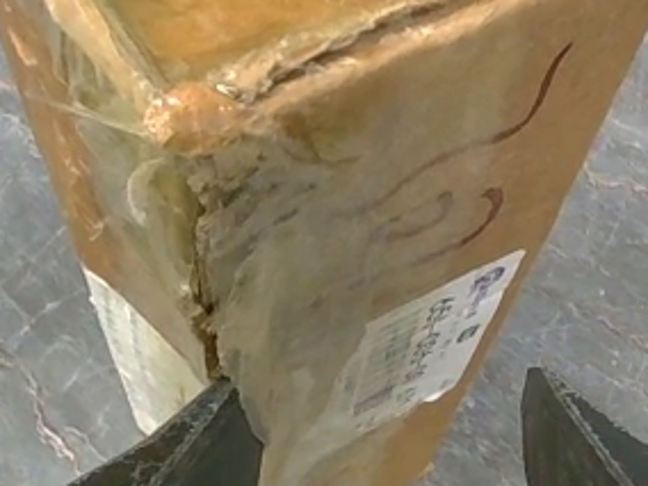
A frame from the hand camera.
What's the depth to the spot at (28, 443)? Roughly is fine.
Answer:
Roughly 31 cm
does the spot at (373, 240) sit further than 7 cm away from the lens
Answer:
Yep
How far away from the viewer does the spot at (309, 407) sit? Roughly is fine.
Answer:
Roughly 17 cm
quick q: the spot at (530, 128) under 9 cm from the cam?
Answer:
Nope
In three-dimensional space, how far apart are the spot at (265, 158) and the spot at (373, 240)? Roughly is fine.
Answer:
Roughly 4 cm
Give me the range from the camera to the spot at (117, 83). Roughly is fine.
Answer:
Roughly 9 cm
